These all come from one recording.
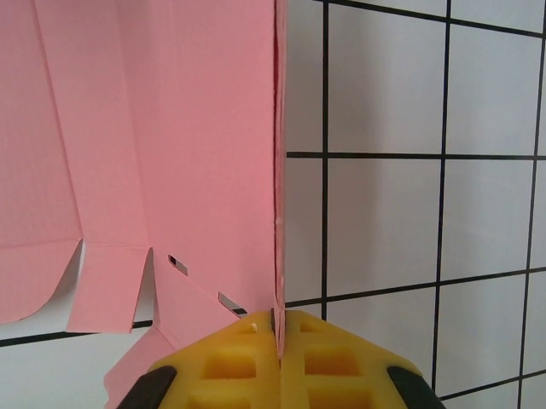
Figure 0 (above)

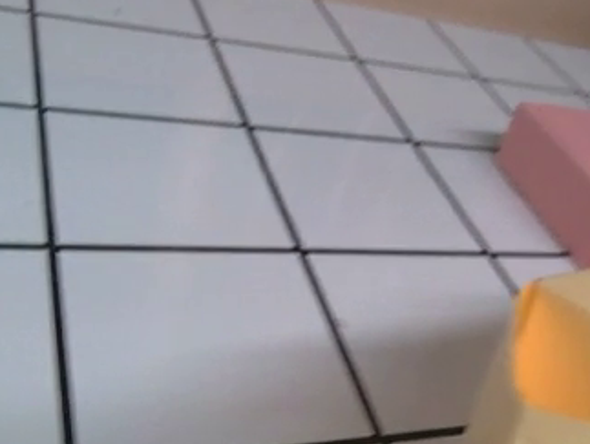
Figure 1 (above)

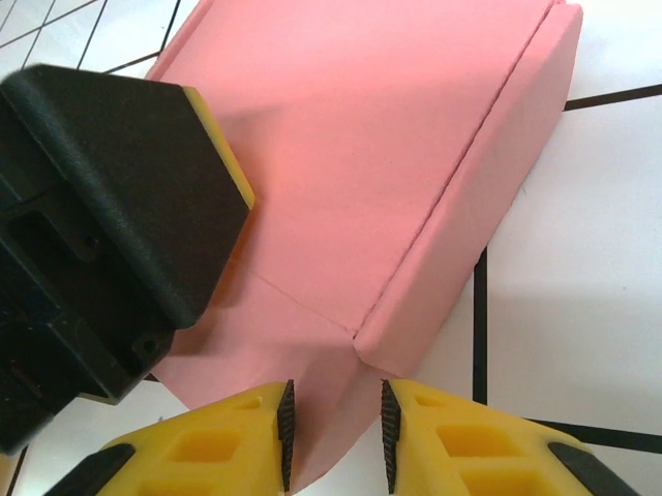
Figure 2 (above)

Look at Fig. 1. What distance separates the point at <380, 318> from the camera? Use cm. 29.2
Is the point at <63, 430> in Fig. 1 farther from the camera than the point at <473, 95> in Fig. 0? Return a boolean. False
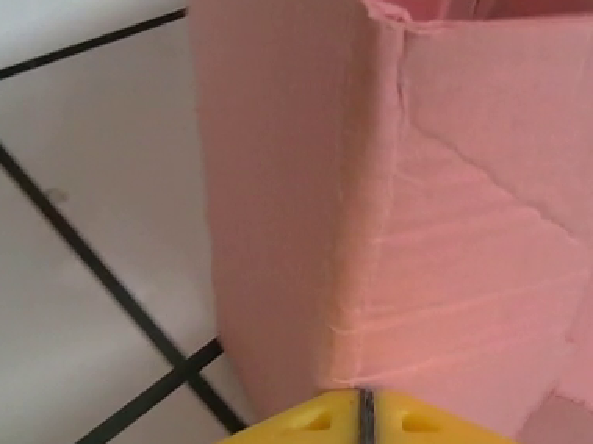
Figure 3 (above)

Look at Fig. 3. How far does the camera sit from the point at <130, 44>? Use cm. 19.6
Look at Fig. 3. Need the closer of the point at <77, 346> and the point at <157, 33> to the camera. point at <77, 346>
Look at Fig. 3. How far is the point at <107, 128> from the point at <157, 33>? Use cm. 4.5
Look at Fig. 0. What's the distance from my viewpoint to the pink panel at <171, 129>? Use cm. 13.3
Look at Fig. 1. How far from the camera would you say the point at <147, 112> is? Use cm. 37.5
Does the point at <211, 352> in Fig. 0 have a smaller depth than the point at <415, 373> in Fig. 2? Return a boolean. True
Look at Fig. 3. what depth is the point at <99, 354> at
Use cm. 13.9
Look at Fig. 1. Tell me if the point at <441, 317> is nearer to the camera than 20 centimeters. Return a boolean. False
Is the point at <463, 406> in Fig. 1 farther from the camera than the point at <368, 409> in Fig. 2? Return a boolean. True
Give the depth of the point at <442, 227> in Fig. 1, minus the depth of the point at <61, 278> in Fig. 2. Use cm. 28.1
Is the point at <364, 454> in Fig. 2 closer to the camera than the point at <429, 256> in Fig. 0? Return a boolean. True
